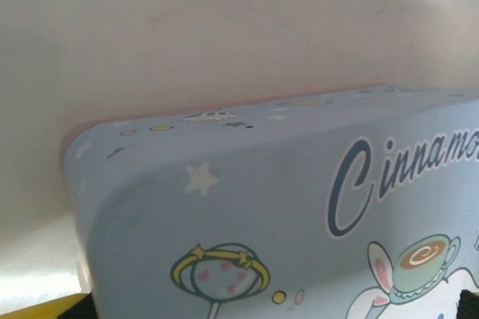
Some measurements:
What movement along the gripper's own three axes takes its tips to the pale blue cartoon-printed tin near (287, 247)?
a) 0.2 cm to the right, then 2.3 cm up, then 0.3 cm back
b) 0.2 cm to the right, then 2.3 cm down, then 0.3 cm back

a

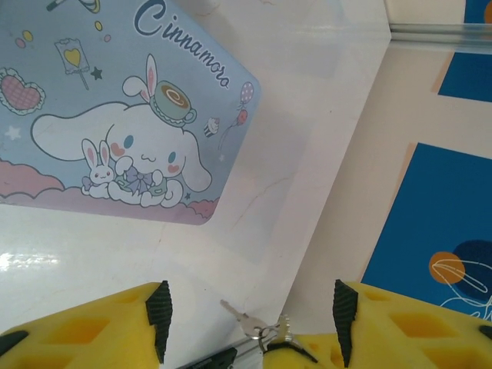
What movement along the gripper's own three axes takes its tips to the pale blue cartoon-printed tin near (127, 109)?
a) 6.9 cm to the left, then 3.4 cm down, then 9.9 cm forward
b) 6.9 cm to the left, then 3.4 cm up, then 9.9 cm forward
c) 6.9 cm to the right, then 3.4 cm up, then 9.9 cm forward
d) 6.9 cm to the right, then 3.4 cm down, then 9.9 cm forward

b

